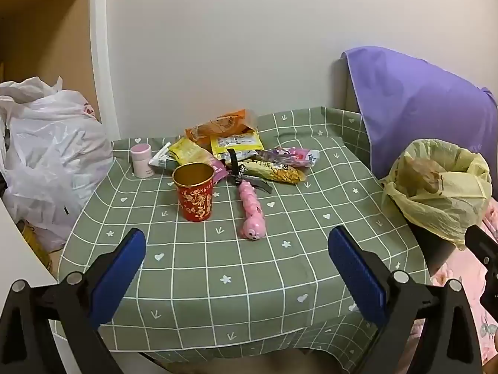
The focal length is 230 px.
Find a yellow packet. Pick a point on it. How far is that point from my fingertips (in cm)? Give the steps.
Where the fingertips would meet: pixel (234, 229), depth ≈ 13.1 cm
Yellow packet: pixel (274, 171), depth ≈ 46.0 cm
Forward = object depth − fingertip depth = 46.0 − 13.1 = 32.9 cm
Right of the fingertips ≈ 8.0 cm
Down from the fingertips ≈ -3.0 cm
Total distance = √(forward² + right² + down²) = √(32.9² + 8.0² + (-3.0)²) = 34.0 cm
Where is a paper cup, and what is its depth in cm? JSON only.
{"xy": [197, 187], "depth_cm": 33.3}
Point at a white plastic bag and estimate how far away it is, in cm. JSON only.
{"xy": [57, 158], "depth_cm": 26.3}
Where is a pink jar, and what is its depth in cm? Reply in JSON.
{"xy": [139, 151], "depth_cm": 47.1}
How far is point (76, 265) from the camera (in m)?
0.267
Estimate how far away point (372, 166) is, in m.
0.483
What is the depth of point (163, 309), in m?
0.245
